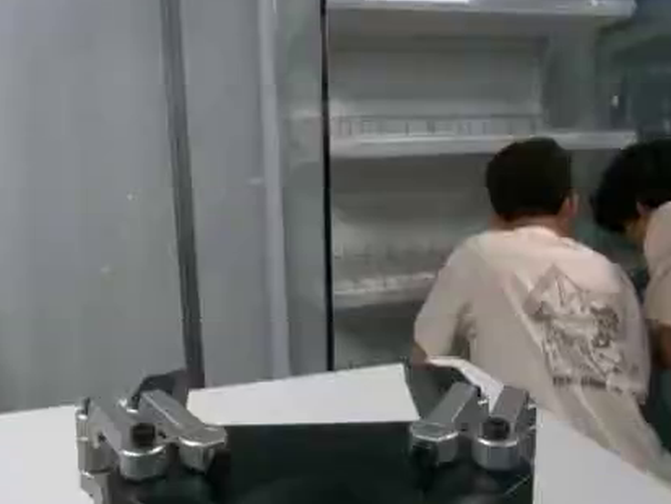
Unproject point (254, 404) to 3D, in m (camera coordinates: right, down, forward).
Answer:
(-0.092, 0.170, 0.592)

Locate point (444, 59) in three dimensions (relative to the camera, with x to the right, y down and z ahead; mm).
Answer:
(351, -627, 1803)

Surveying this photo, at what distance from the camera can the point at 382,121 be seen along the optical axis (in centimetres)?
176.2

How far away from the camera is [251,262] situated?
1.917 m

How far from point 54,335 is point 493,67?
173.4cm

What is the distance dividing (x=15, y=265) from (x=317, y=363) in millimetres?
1083

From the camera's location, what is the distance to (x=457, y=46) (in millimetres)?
1808

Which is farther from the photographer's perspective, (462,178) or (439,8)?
(462,178)

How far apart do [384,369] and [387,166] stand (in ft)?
3.690

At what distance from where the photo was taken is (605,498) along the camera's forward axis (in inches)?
16.88

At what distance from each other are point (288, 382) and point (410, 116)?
4.338 ft

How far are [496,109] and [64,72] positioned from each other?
1.432 metres

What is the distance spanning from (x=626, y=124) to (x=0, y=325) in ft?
6.816

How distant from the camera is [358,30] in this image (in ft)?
5.167

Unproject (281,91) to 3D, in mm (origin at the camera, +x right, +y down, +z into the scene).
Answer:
(-162, -472, 1595)

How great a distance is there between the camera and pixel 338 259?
1656 millimetres

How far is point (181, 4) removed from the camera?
5.745ft

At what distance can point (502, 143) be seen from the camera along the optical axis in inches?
55.91

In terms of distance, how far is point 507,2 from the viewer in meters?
1.452

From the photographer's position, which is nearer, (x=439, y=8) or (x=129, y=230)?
(x=439, y=8)
